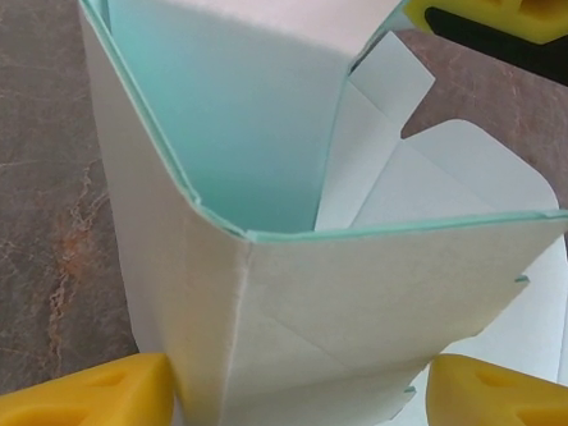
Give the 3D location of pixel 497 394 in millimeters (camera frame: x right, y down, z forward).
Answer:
(31, 26, 73)

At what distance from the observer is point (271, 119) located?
6.4cm

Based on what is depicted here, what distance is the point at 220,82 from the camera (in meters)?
0.065

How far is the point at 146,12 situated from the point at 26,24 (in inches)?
5.82

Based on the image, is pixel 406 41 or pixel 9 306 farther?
pixel 406 41

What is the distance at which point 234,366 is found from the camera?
74mm

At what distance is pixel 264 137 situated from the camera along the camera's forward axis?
0.066 m

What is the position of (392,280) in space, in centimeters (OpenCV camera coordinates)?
(1.4, 0.8, 6.3)

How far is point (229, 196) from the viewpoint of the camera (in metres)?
0.073

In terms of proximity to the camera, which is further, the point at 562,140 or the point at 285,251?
the point at 562,140

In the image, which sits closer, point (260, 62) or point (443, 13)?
point (260, 62)

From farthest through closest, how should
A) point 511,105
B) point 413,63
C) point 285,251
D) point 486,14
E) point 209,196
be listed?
1. point 511,105
2. point 413,63
3. point 486,14
4. point 209,196
5. point 285,251

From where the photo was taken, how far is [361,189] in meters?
0.209

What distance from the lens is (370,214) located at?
20.4 centimetres

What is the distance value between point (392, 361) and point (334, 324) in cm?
2.4

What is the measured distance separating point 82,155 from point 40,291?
0.158ft

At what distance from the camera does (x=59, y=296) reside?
14.3 centimetres

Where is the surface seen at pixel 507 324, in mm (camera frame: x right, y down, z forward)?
(91, 45, 205)

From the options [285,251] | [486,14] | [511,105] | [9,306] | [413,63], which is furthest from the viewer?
[511,105]

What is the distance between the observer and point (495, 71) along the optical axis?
312mm

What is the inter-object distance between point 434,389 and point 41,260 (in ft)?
0.370

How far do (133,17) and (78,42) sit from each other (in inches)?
5.57
